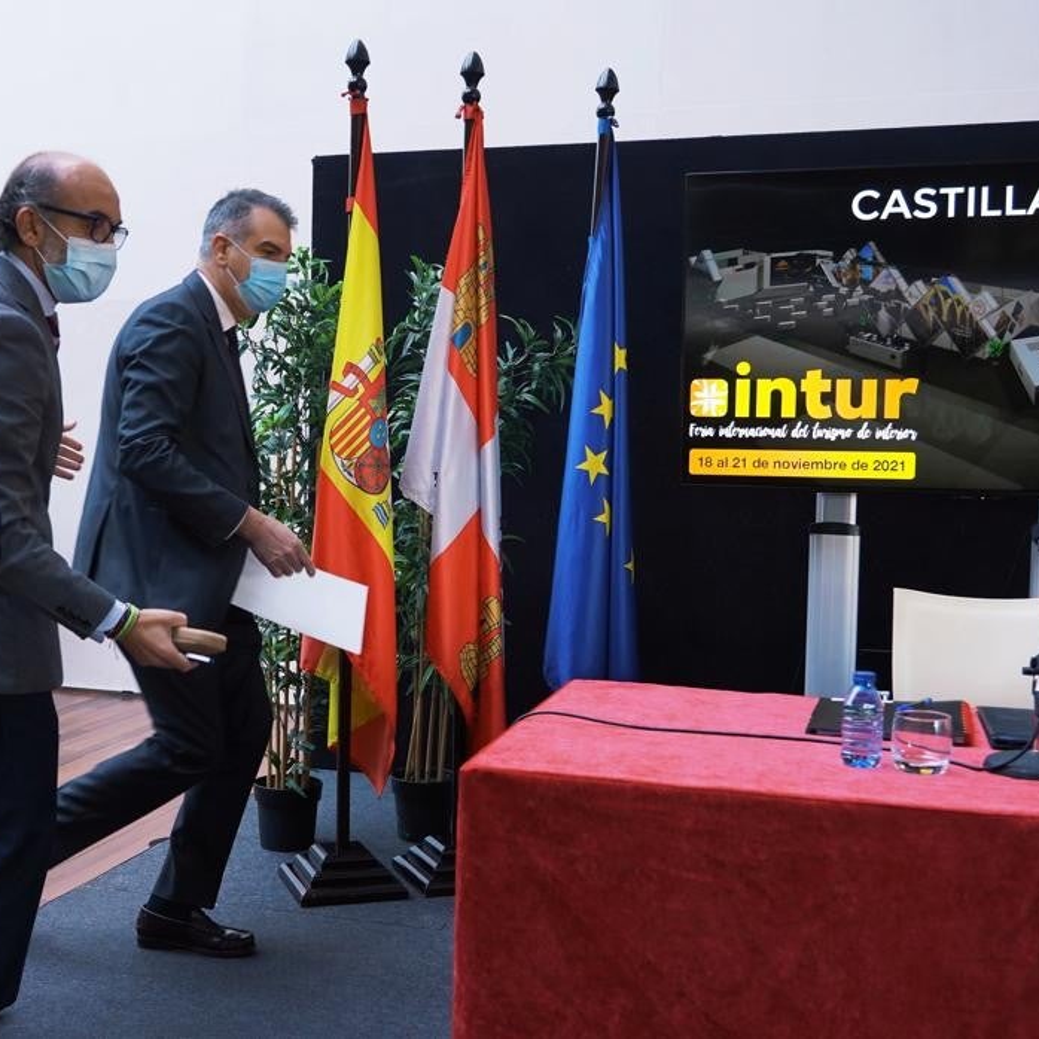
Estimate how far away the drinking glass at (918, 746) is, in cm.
190.8
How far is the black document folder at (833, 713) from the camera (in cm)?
218.9
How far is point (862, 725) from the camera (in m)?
1.90
